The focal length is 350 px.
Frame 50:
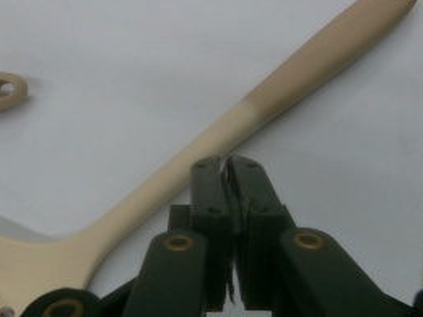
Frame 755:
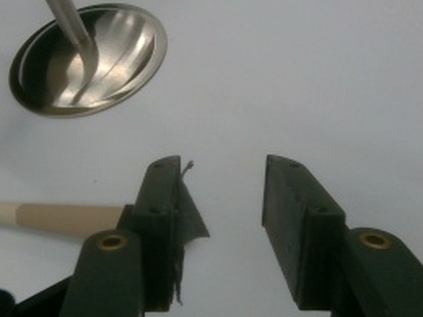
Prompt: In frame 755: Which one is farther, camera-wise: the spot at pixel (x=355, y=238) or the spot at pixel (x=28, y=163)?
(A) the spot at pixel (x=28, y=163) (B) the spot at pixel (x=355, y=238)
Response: A

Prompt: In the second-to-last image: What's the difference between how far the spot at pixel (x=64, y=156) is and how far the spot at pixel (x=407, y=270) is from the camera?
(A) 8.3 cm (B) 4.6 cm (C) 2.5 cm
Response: C

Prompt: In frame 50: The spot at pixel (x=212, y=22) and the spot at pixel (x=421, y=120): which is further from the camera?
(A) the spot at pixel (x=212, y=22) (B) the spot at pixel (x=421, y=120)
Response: A

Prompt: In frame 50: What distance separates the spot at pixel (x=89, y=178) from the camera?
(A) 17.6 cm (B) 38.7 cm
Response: A

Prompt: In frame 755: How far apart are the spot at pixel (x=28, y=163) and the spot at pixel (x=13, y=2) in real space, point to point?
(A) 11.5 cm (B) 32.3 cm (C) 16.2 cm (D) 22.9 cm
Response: D

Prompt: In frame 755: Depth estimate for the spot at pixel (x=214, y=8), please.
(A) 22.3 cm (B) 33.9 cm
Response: B

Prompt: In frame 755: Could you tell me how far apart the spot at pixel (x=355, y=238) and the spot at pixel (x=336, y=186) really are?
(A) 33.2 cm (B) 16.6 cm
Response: B

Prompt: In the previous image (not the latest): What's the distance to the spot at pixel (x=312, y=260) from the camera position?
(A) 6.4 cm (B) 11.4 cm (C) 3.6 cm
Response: A

